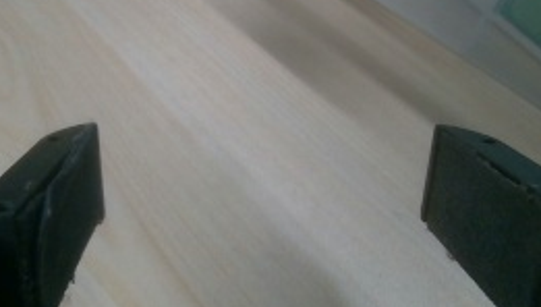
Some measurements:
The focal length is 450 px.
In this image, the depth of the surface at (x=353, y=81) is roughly 188mm.
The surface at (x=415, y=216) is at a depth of 164mm.
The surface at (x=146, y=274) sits 150mm from the camera.
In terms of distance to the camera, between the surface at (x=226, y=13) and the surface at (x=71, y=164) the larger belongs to the surface at (x=226, y=13).
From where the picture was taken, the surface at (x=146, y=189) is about 163mm away.
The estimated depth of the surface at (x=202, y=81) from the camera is 185mm.
